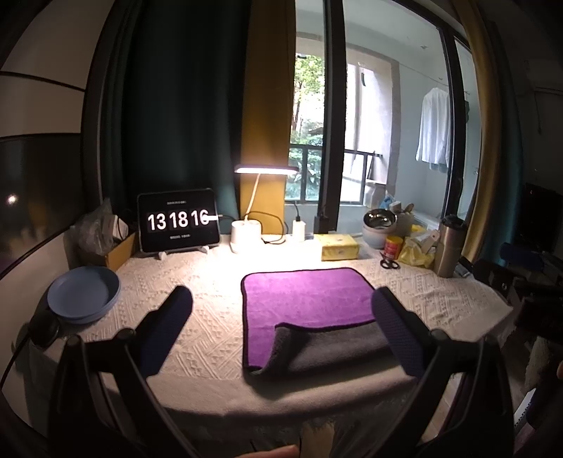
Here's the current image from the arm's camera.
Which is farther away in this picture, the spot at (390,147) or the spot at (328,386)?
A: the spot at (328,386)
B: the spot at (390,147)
B
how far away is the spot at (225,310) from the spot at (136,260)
1 foot
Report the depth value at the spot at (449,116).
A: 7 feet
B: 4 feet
B
